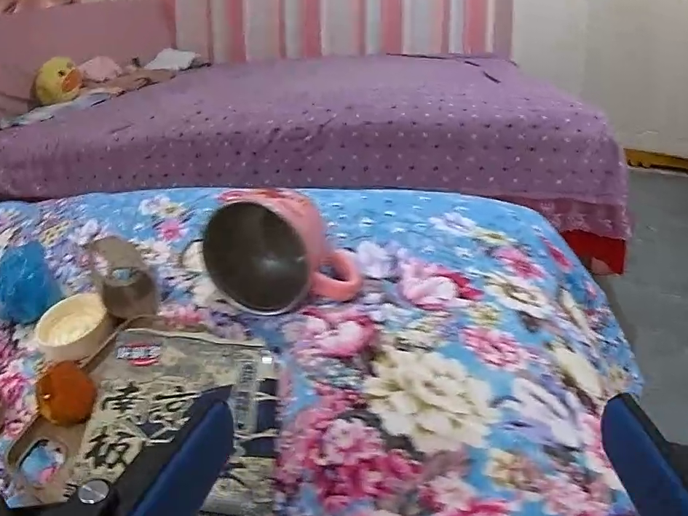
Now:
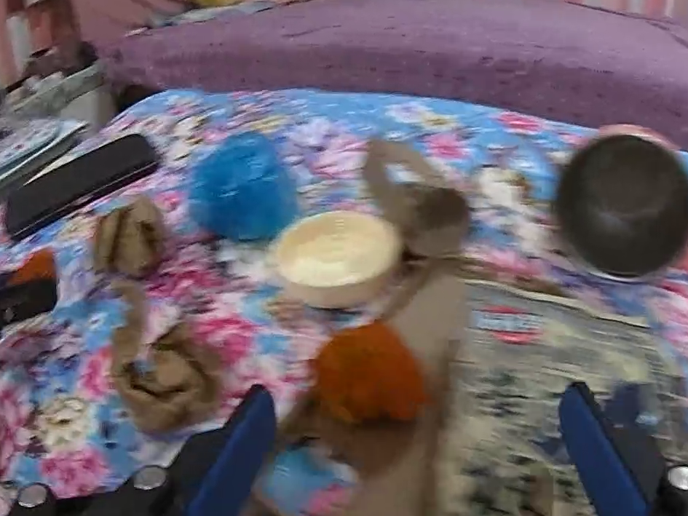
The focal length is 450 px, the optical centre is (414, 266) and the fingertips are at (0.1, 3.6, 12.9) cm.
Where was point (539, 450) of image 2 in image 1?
[138, 430]
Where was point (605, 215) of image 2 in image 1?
[237, 267]
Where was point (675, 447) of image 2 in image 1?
[251, 430]
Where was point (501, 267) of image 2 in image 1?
[179, 318]
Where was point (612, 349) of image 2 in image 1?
[213, 364]
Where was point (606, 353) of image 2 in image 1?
[207, 367]
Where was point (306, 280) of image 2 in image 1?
[53, 344]
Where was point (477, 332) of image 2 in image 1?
[119, 360]
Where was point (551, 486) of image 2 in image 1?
[142, 450]
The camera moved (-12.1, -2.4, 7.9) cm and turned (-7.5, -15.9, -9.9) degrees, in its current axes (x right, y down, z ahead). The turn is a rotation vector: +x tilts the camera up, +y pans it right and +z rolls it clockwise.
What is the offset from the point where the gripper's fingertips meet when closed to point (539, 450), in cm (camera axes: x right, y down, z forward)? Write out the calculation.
Same point in image 1: (138, 430)
Lens distortion: too large to triangulate
Depth: about 12.5 cm
Right of the camera: about 3.8 cm
Down from the camera: about 5.6 cm
From the fingertips = (right, down, depth) - fingertips = (3.8, 5.6, 12.5) - (0.1, 3.6, 12.9) = (3.7, 2.0, -0.4) cm
Between the fingers? maybe
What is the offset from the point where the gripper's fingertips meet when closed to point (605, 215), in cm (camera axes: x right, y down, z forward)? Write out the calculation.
Same point in image 1: (237, 267)
Lens distortion: too large to triangulate
Depth: about 23.6 cm
Right of the camera: about 10.7 cm
Down from the camera: about -2.9 cm
From the fingertips = (right, down, depth) - fingertips = (10.7, -2.9, 23.6) - (0.1, 3.6, 12.9) = (10.6, -6.5, 10.7) cm
Between the fingers? no
